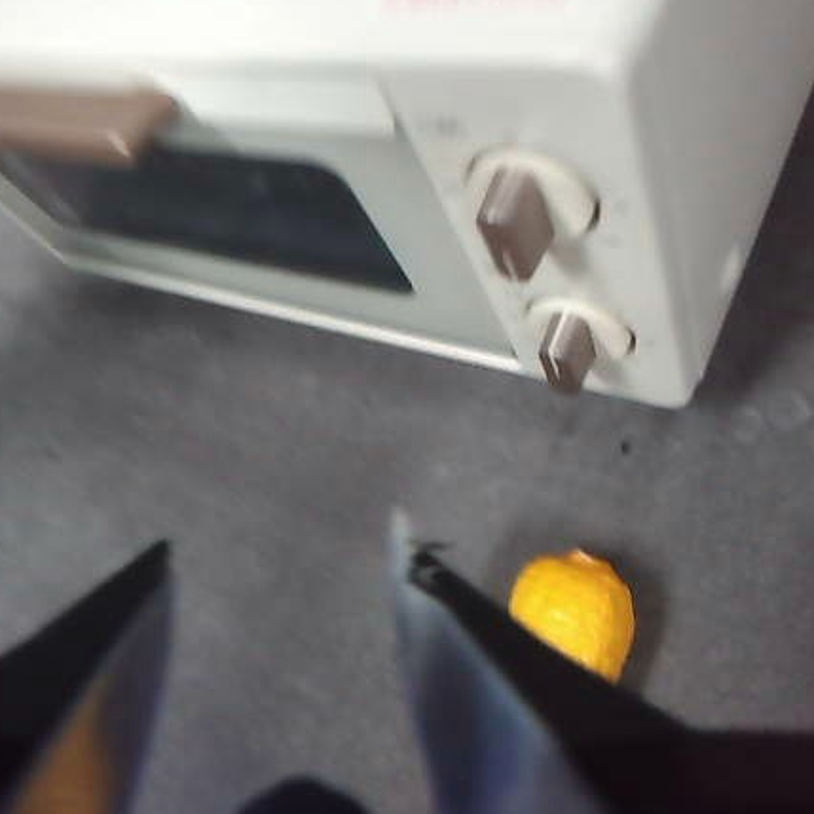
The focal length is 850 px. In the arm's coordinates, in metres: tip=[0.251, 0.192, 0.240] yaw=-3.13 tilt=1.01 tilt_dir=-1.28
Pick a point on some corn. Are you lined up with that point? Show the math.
Corn: pixel (577, 611)
Going straight down, the gripper lands at: (536, 789)
Error right in the picture ≈ 0.027 m
Error up in the picture ≈ 0.051 m
Picture right, in the arm's axes = (cos(yaw), sin(yaw)) = (cos(-3.13), sin(-3.13)) = (-1.000, -0.012)
Picture up, in the arm's axes = (-sin(yaw), cos(yaw)) = (0.012, -1.000)
Move = error right × picture right + error up × picture up = 0.027 × (-1.000, -0.012) + 0.051 × (0.012, -1.000) = (-0.026, -0.051) m
Goal = tip + move = (0.251, 0.192) + (-0.026, -0.051) = (0.225, 0.141) m
Distance to move = √((-0.026)² + (-0.051)²) = 0.057 m
Lined up (within 0.02 m)? 0.057 ≥ 0.02, so no
